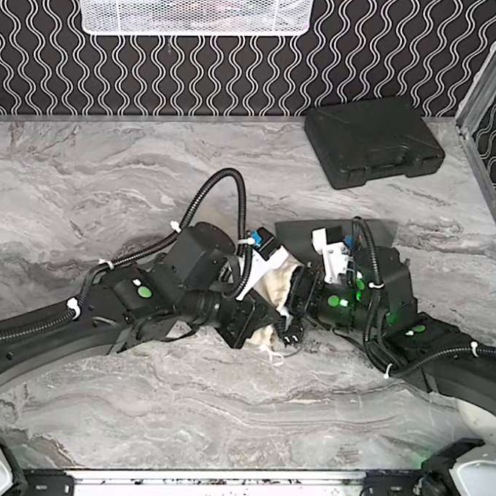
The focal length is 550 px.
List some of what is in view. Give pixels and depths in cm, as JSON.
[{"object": "black plastic case", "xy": [359, 141], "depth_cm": 111.9}]
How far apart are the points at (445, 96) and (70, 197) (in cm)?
85.1
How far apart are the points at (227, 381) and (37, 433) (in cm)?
29.8
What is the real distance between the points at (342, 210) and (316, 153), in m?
0.14
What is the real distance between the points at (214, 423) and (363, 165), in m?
0.56
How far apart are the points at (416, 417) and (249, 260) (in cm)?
42.1
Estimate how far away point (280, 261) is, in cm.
71.1
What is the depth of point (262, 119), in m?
1.26
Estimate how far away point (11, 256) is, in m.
1.01
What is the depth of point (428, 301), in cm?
95.7
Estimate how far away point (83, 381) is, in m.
0.87
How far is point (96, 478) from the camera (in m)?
0.79
